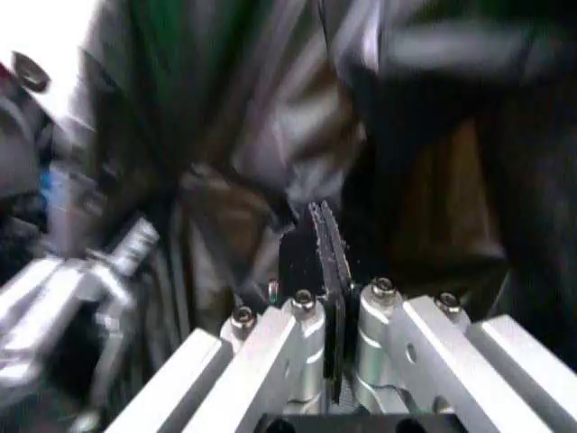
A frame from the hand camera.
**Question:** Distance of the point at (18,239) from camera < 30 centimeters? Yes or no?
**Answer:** No

